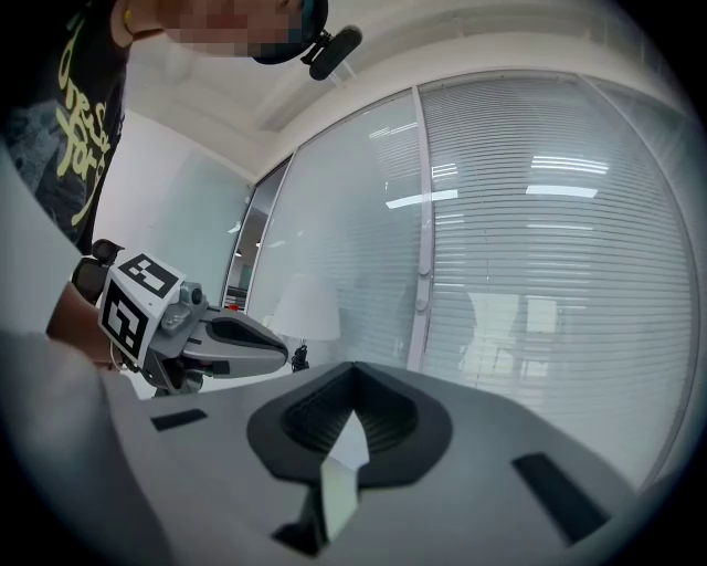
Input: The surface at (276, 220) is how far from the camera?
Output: roughly 958 mm
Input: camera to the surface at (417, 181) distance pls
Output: roughly 500 mm
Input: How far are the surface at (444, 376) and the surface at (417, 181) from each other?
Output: roughly 580 mm
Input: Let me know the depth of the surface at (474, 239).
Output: roughly 353 mm
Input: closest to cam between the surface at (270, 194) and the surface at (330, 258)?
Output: the surface at (330, 258)
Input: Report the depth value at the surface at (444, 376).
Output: roughly 313 mm
